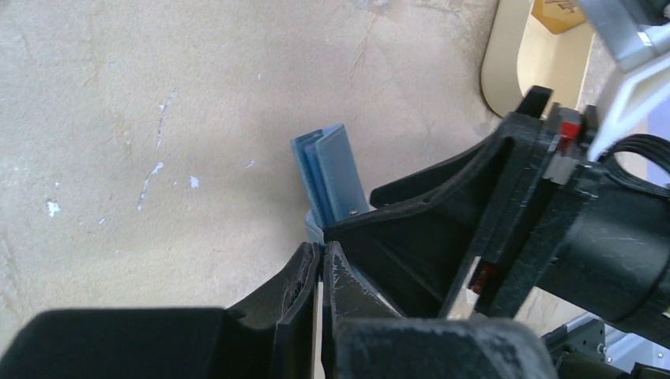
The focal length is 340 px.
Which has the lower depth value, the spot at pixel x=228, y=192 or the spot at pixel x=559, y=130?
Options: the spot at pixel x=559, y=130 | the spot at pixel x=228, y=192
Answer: the spot at pixel x=559, y=130
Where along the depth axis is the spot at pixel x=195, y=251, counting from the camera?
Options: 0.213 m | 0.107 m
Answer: 0.213 m
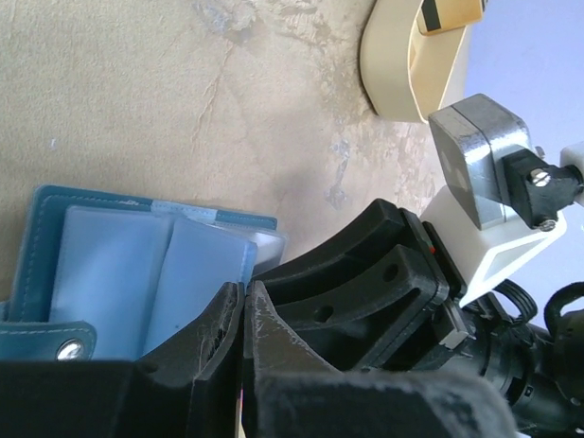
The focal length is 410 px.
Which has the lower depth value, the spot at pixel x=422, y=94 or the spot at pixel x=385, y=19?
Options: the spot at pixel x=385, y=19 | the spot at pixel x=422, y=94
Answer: the spot at pixel x=385, y=19
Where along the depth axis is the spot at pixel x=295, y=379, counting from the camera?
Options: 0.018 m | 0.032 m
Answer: 0.032 m
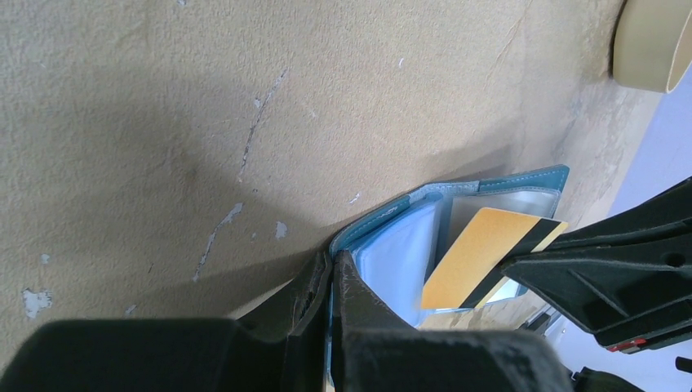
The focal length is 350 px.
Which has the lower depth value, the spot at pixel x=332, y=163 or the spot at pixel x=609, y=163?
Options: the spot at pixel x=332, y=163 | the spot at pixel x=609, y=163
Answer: the spot at pixel x=332, y=163
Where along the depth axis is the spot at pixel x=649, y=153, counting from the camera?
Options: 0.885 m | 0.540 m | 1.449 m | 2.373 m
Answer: 0.540 m
